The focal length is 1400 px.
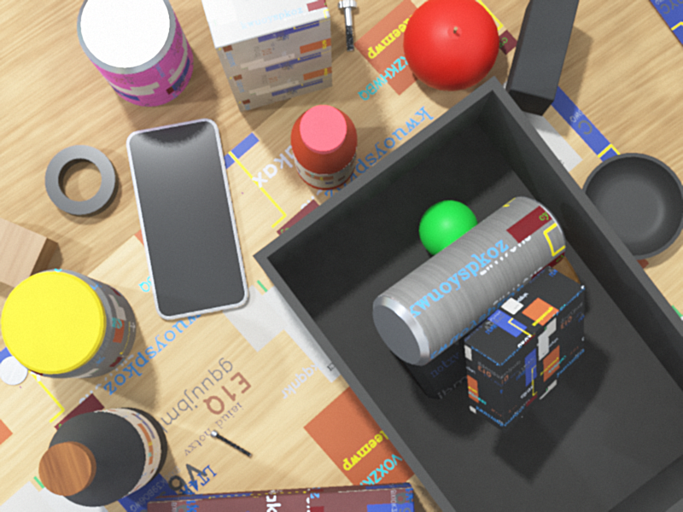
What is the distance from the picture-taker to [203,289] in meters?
1.028

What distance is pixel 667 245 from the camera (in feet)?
3.351

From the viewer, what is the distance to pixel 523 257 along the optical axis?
2.991 ft

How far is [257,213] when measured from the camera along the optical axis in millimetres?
1041

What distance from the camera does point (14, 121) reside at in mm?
1048

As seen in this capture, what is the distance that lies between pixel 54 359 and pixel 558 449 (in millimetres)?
373

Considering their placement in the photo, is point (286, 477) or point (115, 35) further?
point (286, 477)

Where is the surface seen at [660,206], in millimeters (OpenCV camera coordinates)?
(236, -37, 1037)

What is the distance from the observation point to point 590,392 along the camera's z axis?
102.7 cm

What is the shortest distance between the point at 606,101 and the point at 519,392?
0.847 feet

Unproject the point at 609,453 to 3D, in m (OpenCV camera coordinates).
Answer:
(0.196, 0.144, 1.023)

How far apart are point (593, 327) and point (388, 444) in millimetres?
174

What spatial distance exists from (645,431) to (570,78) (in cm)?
26.7

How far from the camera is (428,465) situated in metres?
1.023

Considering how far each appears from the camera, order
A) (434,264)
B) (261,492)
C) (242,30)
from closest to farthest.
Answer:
1. (242,30)
2. (434,264)
3. (261,492)

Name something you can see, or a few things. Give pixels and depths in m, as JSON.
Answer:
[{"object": "can", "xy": [137, 48], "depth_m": 0.929}]

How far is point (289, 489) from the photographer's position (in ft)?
3.339
